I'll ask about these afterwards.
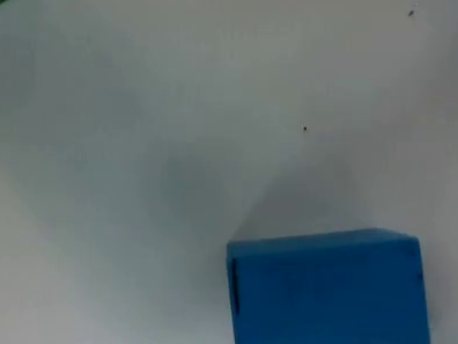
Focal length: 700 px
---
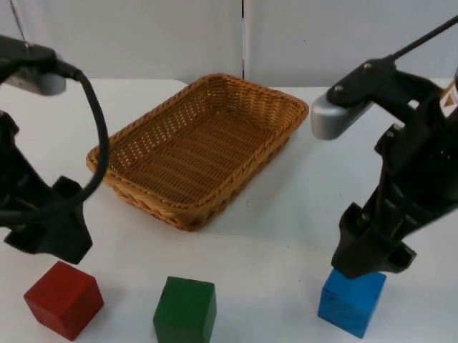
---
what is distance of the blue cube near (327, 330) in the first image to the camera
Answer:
About 7.1 inches.
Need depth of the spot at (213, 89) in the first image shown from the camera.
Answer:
I'd estimate 9.1 inches.
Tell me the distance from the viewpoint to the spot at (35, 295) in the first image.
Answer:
9.0 inches, roughly.
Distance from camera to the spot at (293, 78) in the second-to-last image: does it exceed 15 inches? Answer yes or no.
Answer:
No
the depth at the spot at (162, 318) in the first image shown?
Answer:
About 9.0 inches from the camera.
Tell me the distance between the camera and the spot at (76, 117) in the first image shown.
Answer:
About 9.0 inches.
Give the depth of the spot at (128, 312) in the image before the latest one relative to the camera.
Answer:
9.0 inches from the camera.
